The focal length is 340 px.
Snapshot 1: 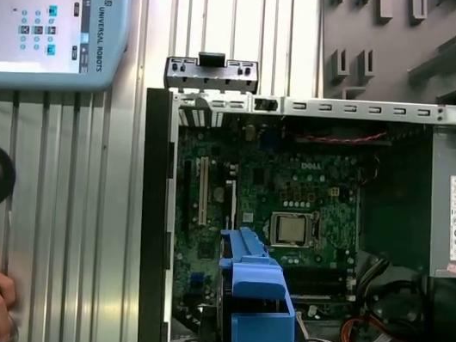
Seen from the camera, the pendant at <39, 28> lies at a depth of forty-three centimetres.
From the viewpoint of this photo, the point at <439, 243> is thirty centimetres away.
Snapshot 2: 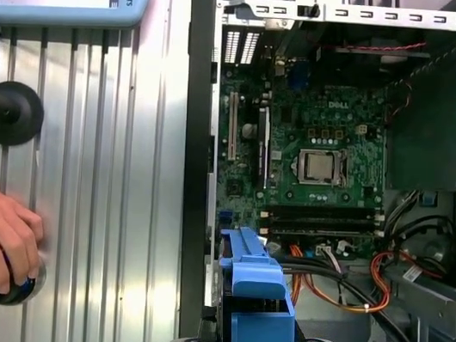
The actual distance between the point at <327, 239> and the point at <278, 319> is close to thirty-four centimetres.
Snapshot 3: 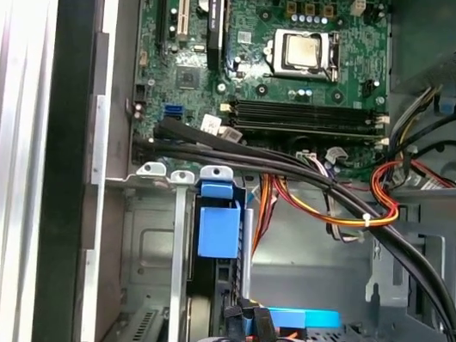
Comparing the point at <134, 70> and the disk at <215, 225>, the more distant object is the point at <134, 70>.
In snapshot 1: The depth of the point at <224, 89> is thirty-three centimetres.
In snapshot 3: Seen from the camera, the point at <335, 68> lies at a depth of thirty-three centimetres.
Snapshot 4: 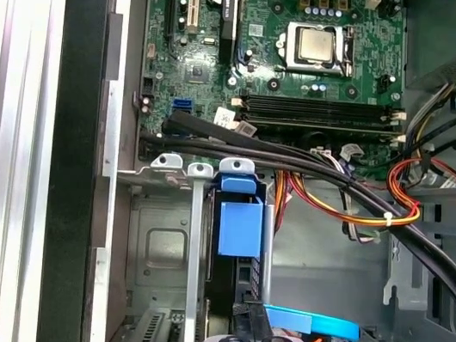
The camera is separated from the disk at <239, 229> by sixteen centimetres.
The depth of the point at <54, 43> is thirty-three centimetres.
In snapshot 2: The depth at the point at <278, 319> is eleven centimetres.
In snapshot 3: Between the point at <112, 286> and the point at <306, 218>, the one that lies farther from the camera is the point at <306, 218>.
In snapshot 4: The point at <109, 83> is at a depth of sixteen centimetres.
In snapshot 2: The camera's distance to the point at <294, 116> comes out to forty-five centimetres.
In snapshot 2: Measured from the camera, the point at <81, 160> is forty-five centimetres away.
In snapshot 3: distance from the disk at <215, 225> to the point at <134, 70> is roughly twenty-one centimetres
